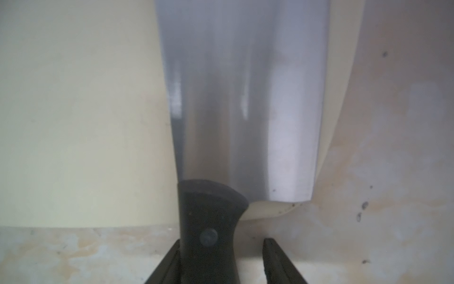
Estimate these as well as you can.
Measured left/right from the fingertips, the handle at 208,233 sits 0.3 in to the left.
